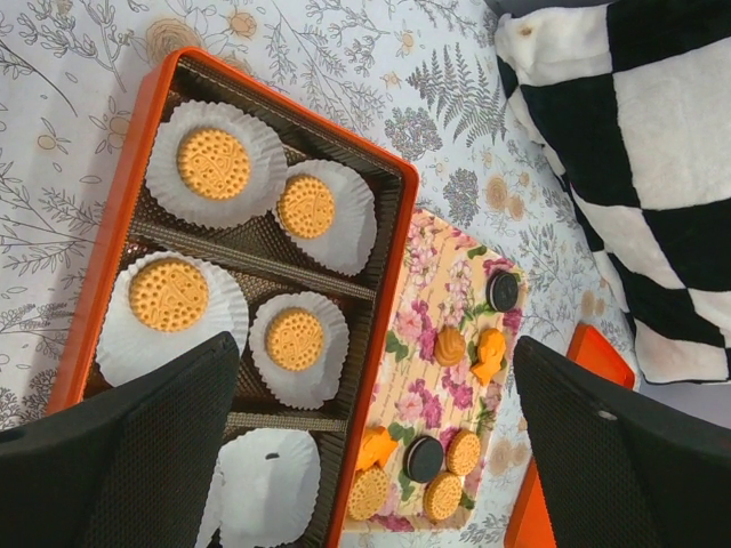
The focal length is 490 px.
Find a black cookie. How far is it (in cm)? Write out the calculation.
Pixel: (426, 453)
Opposite edges: (418, 482), (429, 436)
Span in the image = √((429 - 418)² + (482 - 436)²) = 47 px
Actual span ≈ 4.5 cm
Distance from the camera = focal length × actual span / span in the image = 490 × 4.5 / 47 = 46.9 cm
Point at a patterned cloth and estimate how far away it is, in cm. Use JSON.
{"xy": [16, 99], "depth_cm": 27.1}
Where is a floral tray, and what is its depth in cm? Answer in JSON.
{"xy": [430, 399], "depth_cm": 49.7}
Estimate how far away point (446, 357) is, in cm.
49.5
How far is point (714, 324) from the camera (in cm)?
63.6
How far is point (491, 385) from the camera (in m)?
0.562
